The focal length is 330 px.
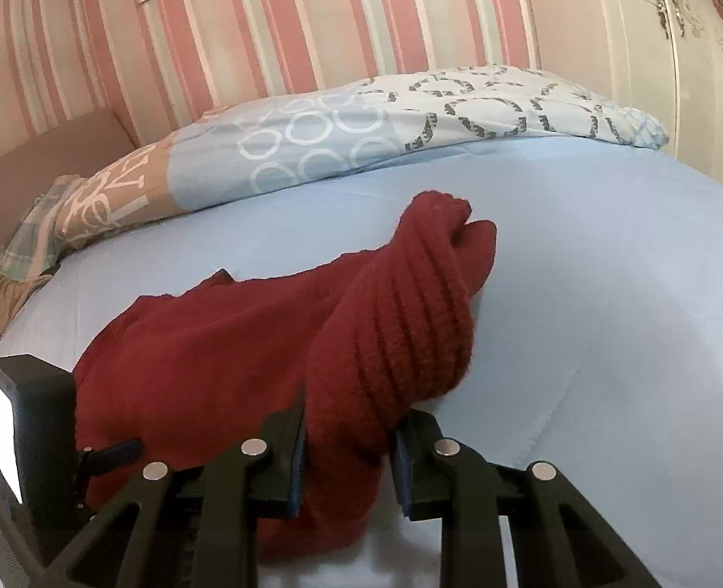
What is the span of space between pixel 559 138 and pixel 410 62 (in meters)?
1.02

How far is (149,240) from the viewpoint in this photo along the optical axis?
0.59m

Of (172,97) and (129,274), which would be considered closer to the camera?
(129,274)

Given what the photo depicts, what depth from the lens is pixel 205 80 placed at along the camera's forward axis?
1.23 metres

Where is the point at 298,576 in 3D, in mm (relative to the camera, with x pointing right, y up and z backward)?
(-31, -151, -123)

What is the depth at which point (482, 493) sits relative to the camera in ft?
0.19

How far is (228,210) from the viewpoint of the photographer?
0.59 metres

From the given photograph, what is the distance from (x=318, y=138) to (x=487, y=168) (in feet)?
1.02

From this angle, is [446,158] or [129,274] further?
[446,158]

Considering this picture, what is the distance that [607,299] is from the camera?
0.24 meters

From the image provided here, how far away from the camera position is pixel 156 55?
1.09m

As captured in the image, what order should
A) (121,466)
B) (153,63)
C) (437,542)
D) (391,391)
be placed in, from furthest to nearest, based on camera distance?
(153,63) → (121,466) → (437,542) → (391,391)

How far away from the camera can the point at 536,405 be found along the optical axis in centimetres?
18.3

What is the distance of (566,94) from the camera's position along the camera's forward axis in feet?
1.93

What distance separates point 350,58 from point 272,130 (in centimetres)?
99.2

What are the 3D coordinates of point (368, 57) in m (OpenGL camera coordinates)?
(0.047, 1.085, -1.208)

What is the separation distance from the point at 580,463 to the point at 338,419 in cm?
16.3

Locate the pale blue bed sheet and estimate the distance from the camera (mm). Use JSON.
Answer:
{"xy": [608, 296], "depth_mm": 238}
